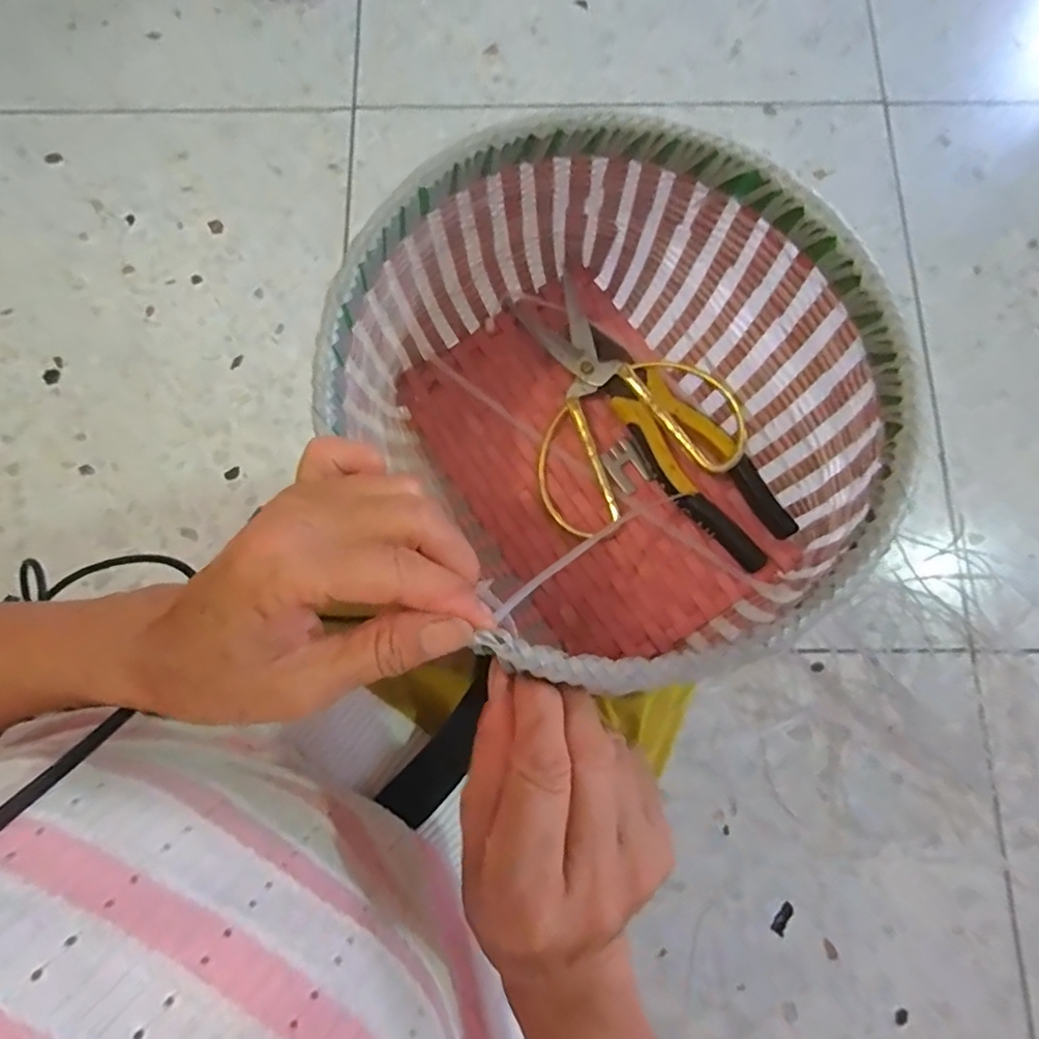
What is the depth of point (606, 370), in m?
0.383
